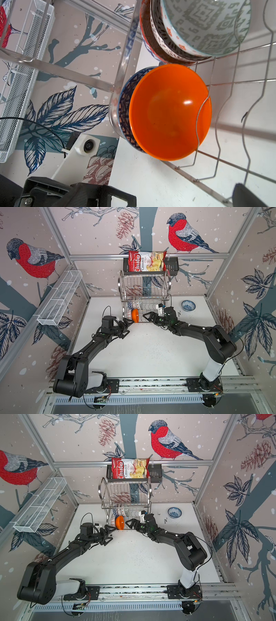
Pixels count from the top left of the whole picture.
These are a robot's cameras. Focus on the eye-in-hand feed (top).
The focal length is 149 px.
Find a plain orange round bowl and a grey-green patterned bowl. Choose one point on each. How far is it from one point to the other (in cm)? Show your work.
Plain orange round bowl: at (168, 113), depth ≈ 20.9 cm
Grey-green patterned bowl: at (202, 15), depth ≈ 21.5 cm
Offset across the image ≈ 14.2 cm
Depth offset = 21.5 − 20.9 = 0.6 cm
Total distance = √(offset across the image² + depth offset²) = √(14.2² + 0.6²) = 14.2 cm
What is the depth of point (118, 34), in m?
0.658
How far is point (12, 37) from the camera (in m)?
0.485
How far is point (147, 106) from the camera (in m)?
0.196
